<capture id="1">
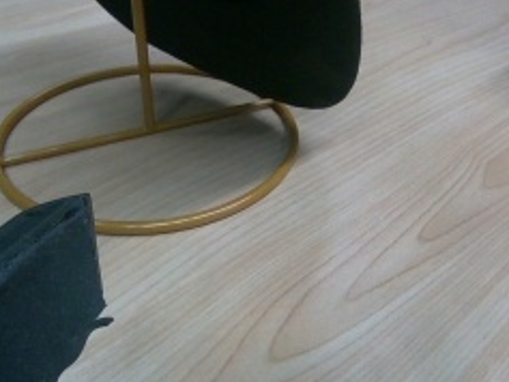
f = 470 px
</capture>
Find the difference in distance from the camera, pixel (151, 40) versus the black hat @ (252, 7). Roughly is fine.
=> 7 centimeters.
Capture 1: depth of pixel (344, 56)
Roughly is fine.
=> 20 centimeters.
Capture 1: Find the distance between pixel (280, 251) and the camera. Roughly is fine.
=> 19 centimeters.
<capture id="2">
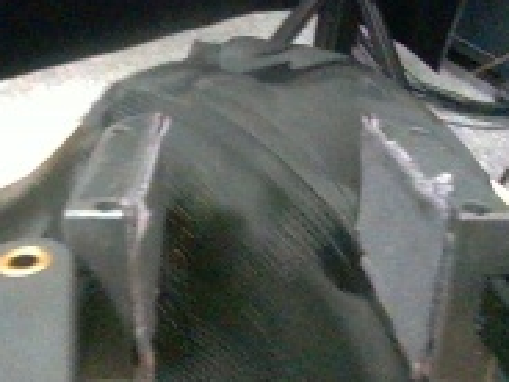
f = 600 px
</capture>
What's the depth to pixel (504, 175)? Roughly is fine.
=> 148 centimeters.
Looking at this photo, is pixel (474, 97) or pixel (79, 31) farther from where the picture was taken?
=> Pixel (474, 97).
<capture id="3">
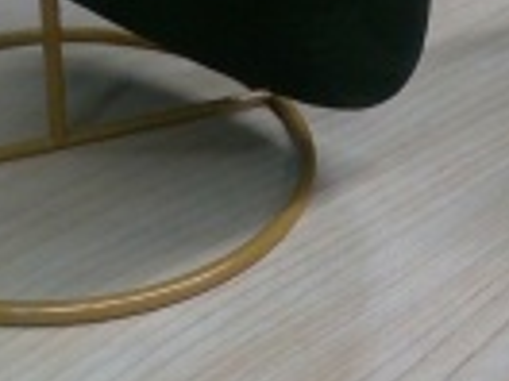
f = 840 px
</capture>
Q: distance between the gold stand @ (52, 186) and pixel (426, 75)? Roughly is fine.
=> 15 centimeters.
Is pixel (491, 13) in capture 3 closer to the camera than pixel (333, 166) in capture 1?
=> No.
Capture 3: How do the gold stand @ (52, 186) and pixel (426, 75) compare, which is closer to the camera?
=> The gold stand @ (52, 186).
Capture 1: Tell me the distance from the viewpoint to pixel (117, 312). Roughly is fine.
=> 17 centimeters.
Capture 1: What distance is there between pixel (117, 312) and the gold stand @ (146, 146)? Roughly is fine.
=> 11 centimeters.
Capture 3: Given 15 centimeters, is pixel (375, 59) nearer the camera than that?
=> No.
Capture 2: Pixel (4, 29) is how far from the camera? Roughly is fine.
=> 100 centimeters.
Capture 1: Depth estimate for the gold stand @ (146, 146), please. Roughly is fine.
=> 25 centimeters.
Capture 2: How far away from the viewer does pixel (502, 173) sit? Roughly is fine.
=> 149 centimeters.
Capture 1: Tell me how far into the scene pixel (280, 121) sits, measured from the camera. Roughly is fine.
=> 28 centimeters.
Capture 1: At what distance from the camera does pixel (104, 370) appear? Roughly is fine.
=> 15 centimeters.
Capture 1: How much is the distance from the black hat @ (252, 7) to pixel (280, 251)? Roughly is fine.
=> 10 centimeters.
